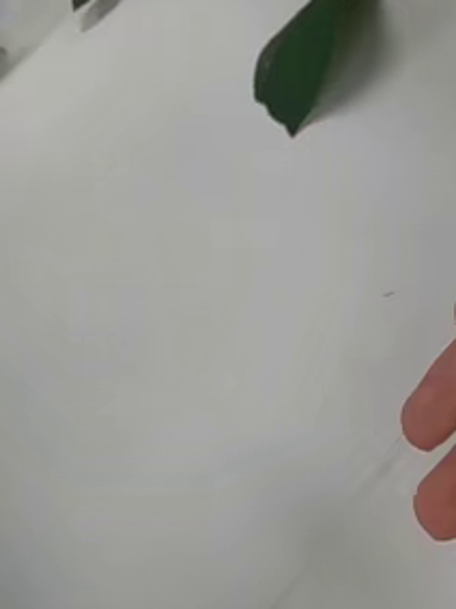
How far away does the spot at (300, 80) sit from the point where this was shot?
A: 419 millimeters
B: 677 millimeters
A
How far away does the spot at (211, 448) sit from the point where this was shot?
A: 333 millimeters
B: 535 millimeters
A
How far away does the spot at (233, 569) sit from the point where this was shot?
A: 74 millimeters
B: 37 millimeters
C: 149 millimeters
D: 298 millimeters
D
